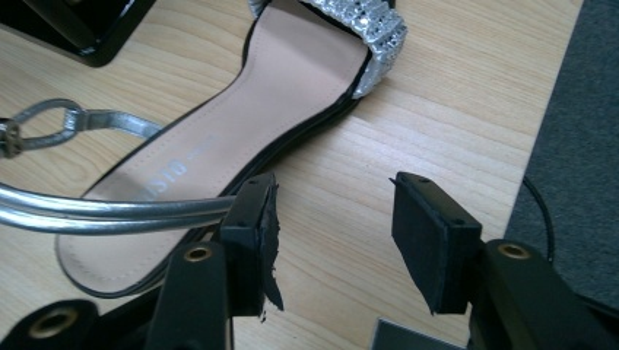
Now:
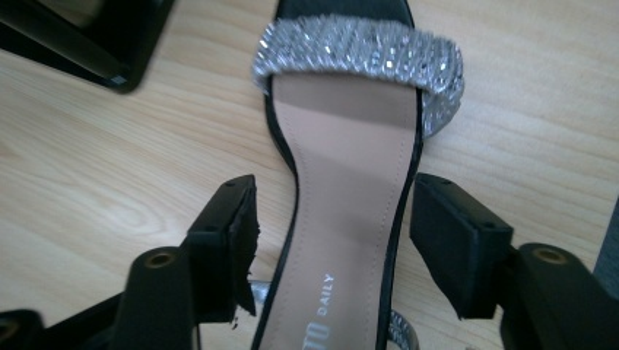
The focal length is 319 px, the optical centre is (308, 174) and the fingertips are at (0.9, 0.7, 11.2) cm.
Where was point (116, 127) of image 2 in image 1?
[80, 93]
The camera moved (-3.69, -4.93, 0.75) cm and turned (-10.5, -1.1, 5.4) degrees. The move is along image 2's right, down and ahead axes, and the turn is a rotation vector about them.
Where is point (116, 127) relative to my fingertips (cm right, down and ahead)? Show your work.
Match in image 1: (80, 93)
Lens distortion: small
With the camera's turn undone = (80, 93) rotated by (10.5, 1.1, -5.4) degrees = (66, 52)
Disparity in y = 52 - 127 = -75 px
Pixels from centre = 52 - 174 = -122 px
Depth = (focal length * move down - pixels from centre * move ahead) / disparity = (319 * (-4.93) - (-122) * 0.75) / (-75) = (-1572.67 - (-91.5)) / (-75) = -1481.17 / (-75) = 19.7 cm
Right of the camera = (x - centre x) * depth / focal length = (116 - 308) * 19.7 / 319 = -11.9 cm
Down from the camera = (y - centre y) * depth / focal length = (127 - 174) * 19.7 / 319 = -2.9 cm
Offset = (right, down, depth) - fingertips = (-11.9, -2.9, 19.7) - (0.9, 0.7, 11.2) = (-12.8, -3.6, 8.5) cm
Between the fingers? no
